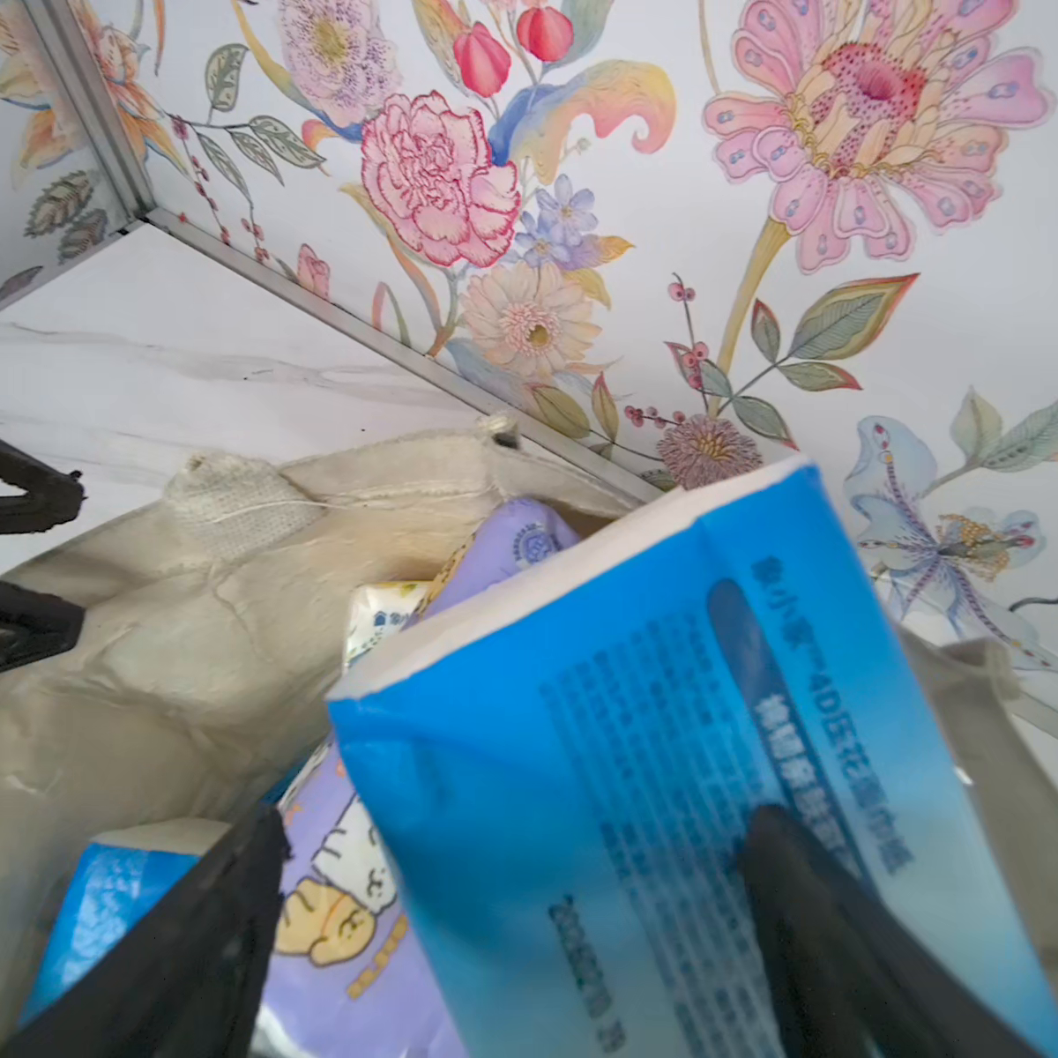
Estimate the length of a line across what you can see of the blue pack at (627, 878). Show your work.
True span ≈ 8.2 cm
Edge pixels: (428, 963), (945, 745)
Span in pixels = √((945 − 428)² + (963 − 745)²) = 561 px
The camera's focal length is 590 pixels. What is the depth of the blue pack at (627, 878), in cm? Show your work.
Depth = focal length × true span ÷ span in pixels = 590 × 8.2 ÷ 561 = 8.6 cm
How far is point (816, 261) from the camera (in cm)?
35.6
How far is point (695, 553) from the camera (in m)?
0.09
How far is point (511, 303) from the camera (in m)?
0.51
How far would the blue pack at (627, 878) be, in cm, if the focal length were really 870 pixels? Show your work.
Depth = focal length × true span ÷ span in pixels = 870 × 8.2 ÷ 561 = 12.7 cm
